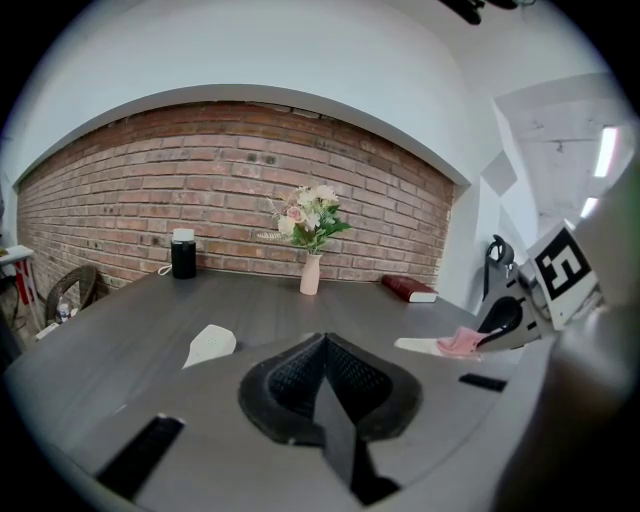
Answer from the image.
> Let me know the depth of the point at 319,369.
94 millimeters
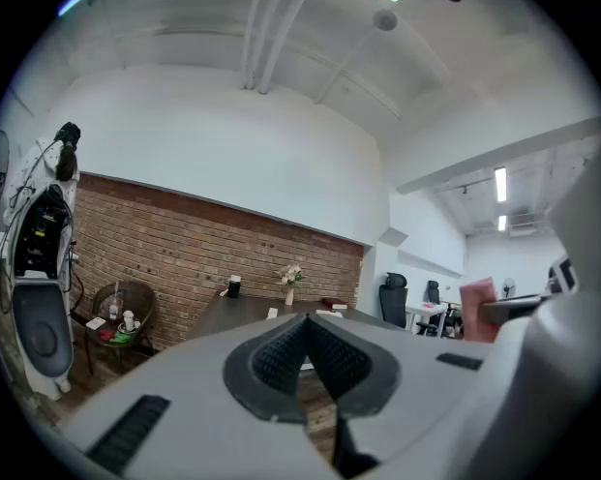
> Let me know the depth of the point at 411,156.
1285 millimeters
